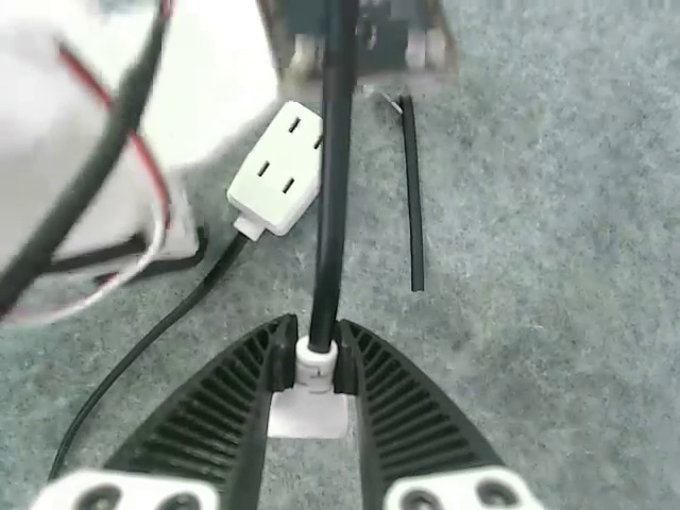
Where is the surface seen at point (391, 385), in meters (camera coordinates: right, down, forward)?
(0.012, 0.029, 0.104)

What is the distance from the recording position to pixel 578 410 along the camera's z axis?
214mm

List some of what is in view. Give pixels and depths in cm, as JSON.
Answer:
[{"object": "white plug", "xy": [306, 415], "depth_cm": 12.6}]

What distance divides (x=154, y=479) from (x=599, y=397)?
0.670ft

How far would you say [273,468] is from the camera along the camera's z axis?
0.204m

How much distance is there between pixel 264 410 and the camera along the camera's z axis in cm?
10.0

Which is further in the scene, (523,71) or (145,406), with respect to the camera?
(523,71)

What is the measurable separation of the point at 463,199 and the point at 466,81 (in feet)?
0.183

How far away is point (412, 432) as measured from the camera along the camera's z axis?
90 millimetres

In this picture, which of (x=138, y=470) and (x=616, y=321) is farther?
(x=616, y=321)

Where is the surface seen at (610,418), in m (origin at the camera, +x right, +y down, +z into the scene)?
(0.122, 0.075, 0.215)

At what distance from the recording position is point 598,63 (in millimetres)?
230

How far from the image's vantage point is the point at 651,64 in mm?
231

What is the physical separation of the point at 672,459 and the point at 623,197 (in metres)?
0.120

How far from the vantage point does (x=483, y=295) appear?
0.710 ft

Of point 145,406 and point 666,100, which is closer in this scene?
point 145,406

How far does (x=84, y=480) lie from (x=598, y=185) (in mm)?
229

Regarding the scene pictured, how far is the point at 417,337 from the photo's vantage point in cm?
21.3
